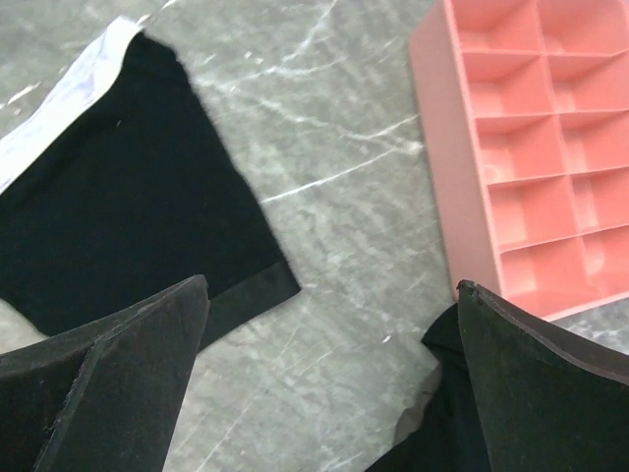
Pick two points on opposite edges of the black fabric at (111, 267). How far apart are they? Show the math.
Actual size ~ 18.2 cm
Edges: (46, 333), (226, 154)
Apparent size = sqrt((226 - 46)**2 + (333 - 154)**2) = 254 px
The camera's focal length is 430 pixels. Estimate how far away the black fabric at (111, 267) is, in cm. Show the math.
Distance from the camera = focal length * actual size / apparent size = 430 * 18.2 / 254 = 30.8 cm
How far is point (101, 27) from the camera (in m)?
0.33
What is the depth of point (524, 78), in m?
0.43
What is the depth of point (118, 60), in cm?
31.9
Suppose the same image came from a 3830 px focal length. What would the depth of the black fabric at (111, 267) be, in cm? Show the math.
Distance from the camera = focal length * actual size / apparent size = 3830 * 18.2 / 254 = 274.4 cm
